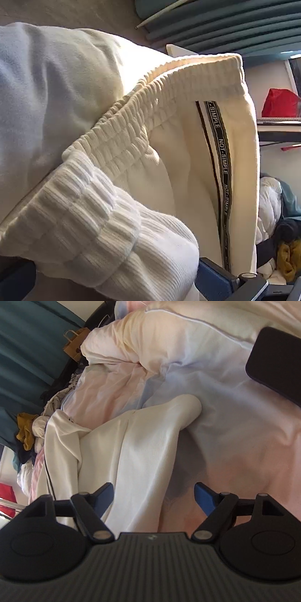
Camera distance of pixel (170, 28)? A rough figure will do. Reply in plain English.
=> Seen from the camera, pixel (170, 28) lies at a depth of 1.7 m.
Given pixel (125, 29) and pixel (299, 86), return the one closer to the camera. Reply in plain English.
=> For pixel (125, 29) versus pixel (299, 86), closer to the camera is pixel (299, 86).
Would pixel (203, 48) be more than 2 m from the camera in this shot?
=> no
Which is more close to camera, pixel (296, 33) or pixel (120, 7)? Reply in plain English.
=> Of pixel (296, 33) and pixel (120, 7), the one in front from the camera's view is pixel (296, 33).
how far is it pixel (125, 29) to pixel (299, 86)
A rough figure will do. Reply in plain English.
=> The real-world distance between pixel (125, 29) and pixel (299, 86) is approximately 1.2 m.
